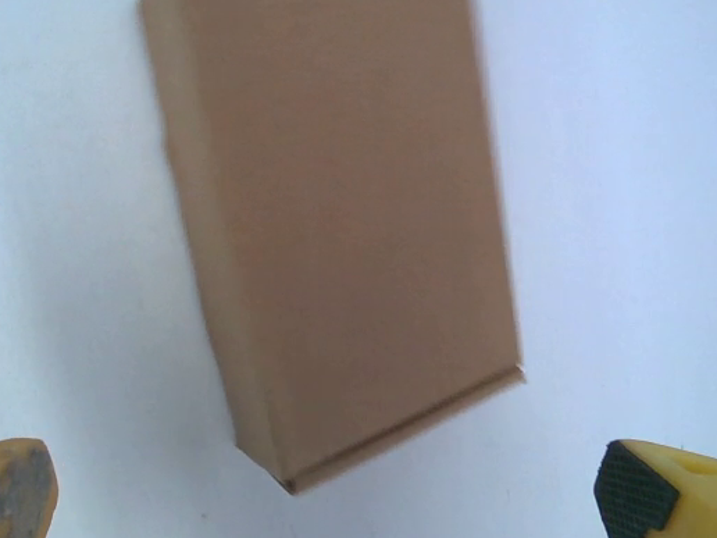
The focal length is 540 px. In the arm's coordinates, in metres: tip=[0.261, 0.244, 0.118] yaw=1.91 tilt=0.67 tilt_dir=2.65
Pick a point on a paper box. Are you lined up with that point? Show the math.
Paper box: at (339, 205)
Going straight down, the gripper lands at: (172, 368)
Offset right in the image ≈ 0.037 m
Offset up in the image ≈ 0.052 m
Image right, in the arm's axes = (cos(yaw), sin(yaw)) = (cos(1.91), sin(1.91)) = (-0.333, 0.943)
Image up, in the arm's axes = (-sin(yaw), cos(yaw)) = (-0.943, -0.333)
Move = offset right × image right + offset up × image up = 0.037 × (-0.333, 0.943) + 0.052 × (-0.943, -0.333) = (-0.061, 0.018) m
New position = tip + move = (0.261, 0.244) + (-0.061, 0.018) = (0.200, 0.262) m
Length of the move = √((-0.061)² + 0.018²) = 0.064 m
Lined up (within 0.02 m)? 0.064 ≥ 0.02, so no
